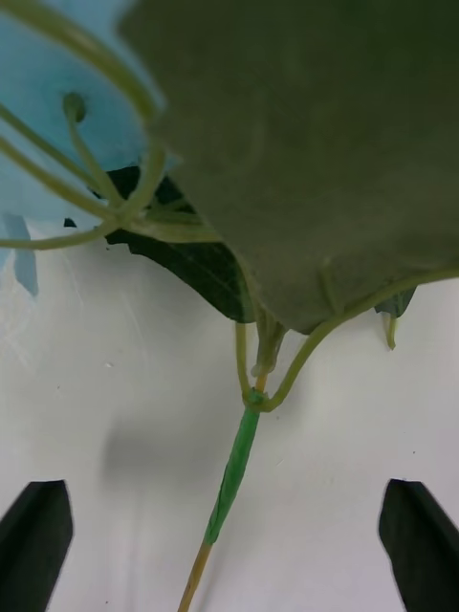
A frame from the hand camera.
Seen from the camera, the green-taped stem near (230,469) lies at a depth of 135mm.
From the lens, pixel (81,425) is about 125mm away.
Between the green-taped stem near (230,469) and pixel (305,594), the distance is 60mm.
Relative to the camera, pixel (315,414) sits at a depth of 141mm.
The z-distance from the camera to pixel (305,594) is 142mm.
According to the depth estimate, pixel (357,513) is 145mm from the camera.
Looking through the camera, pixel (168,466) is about 131mm away.
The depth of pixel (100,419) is 126mm.
